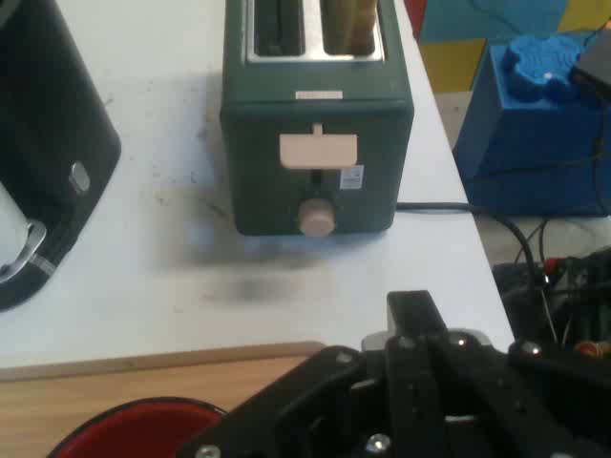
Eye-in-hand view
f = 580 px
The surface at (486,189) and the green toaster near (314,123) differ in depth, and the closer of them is the green toaster near (314,123).
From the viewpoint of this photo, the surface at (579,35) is 120.7 cm away.
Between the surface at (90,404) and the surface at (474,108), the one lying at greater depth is the surface at (474,108).
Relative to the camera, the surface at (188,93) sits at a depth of 59.2 cm.
